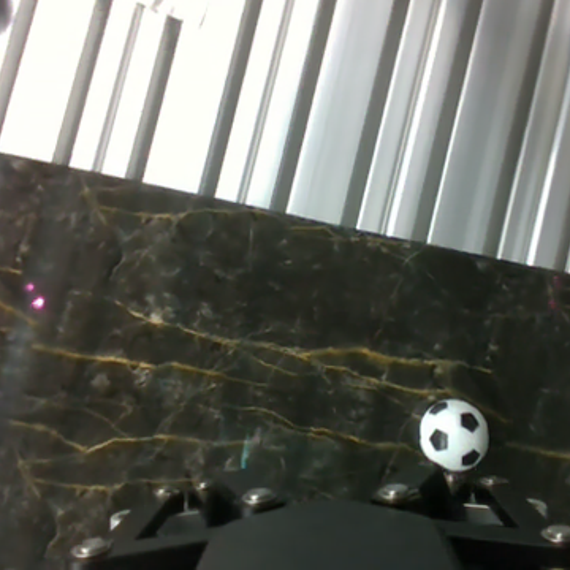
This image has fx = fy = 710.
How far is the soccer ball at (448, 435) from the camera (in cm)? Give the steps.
Real size ≈ 3.4 cm
Edges: (420, 435), (488, 435)
Apparent size = 488 − 420 = 68 px
Depth = focal length × real size ÷ apparent size = 710 × 3.4 ÷ 68 = 35.5 cm
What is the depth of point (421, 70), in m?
0.40
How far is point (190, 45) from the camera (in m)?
0.40
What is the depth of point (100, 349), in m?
0.38
